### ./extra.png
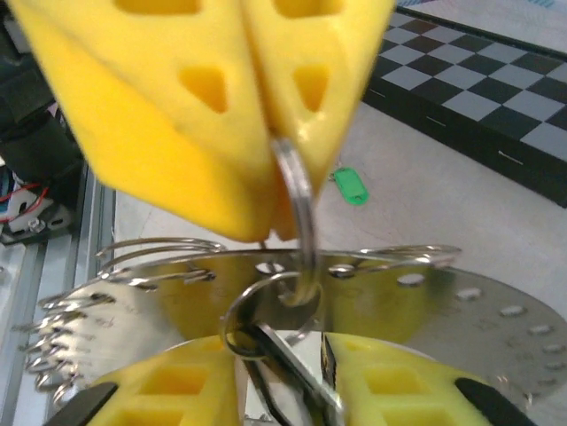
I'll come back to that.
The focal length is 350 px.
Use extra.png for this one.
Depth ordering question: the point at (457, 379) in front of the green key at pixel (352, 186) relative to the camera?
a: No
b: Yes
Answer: b
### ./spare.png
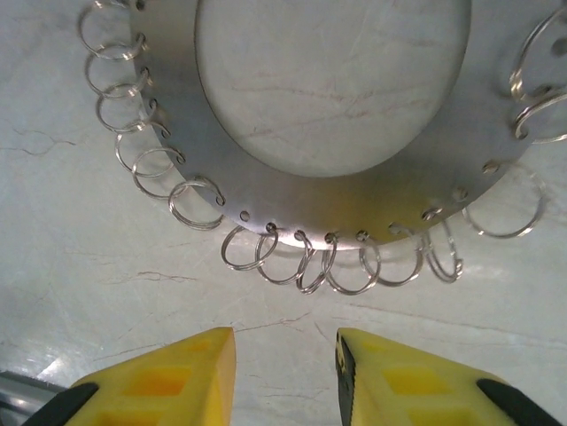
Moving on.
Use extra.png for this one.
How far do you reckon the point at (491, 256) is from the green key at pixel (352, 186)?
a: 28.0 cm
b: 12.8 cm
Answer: b
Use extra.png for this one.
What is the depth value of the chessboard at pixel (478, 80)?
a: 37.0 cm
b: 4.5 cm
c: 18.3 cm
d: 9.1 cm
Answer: a
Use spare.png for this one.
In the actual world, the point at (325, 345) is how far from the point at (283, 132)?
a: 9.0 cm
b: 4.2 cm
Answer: a
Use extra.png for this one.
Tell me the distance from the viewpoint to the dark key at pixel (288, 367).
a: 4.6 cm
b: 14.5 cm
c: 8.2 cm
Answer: c
